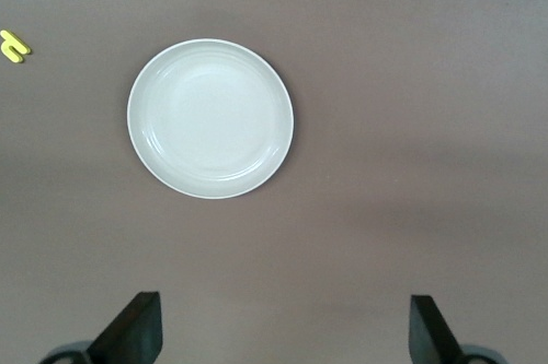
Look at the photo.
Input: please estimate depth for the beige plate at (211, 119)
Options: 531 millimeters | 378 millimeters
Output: 531 millimeters
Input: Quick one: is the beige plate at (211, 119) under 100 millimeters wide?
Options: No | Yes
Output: No
